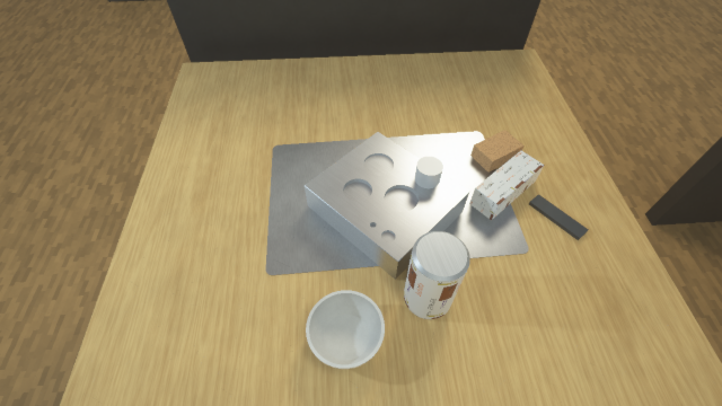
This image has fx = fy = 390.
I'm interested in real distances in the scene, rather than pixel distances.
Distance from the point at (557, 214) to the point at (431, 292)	29 centimetres
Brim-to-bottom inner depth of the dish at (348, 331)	4 centimetres
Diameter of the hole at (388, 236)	2 centimetres
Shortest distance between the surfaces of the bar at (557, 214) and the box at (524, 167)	2 centimetres
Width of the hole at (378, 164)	5 centimetres
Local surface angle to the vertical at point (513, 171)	90°
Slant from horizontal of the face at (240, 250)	0°
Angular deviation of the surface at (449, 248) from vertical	90°
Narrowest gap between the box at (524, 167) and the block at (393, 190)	2 centimetres
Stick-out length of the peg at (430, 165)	3 centimetres
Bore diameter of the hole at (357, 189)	4 centimetres
